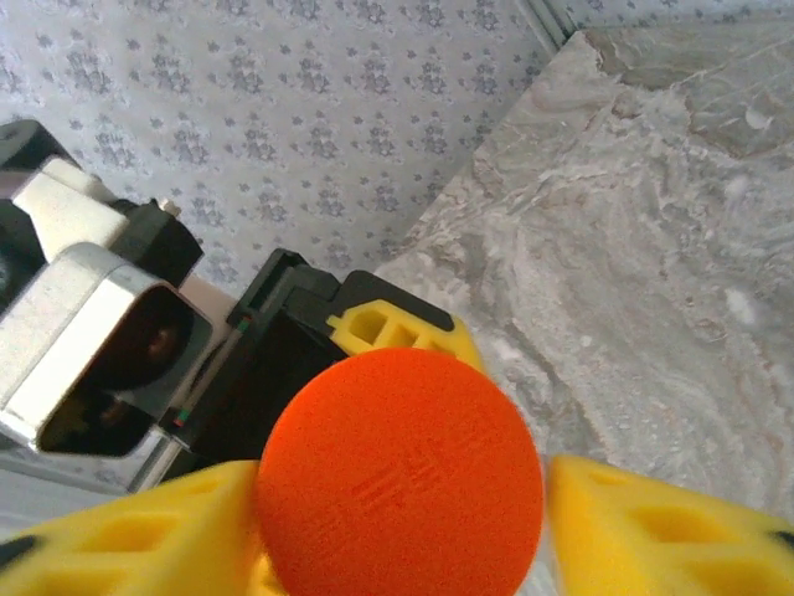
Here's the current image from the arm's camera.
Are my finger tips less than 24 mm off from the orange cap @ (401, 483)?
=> yes
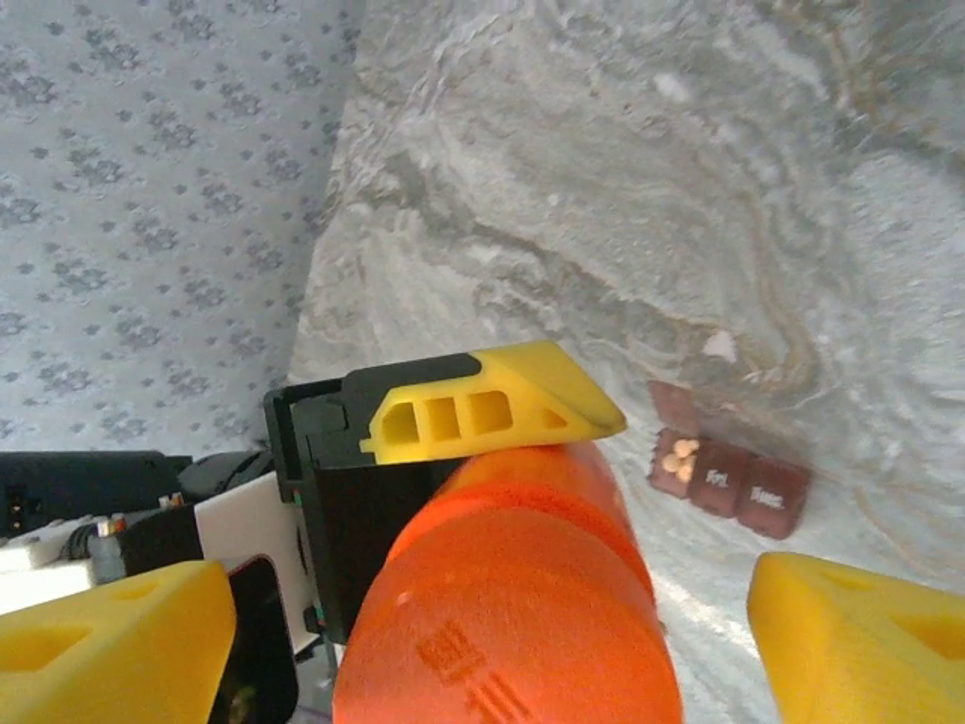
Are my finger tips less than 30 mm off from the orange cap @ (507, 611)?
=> yes
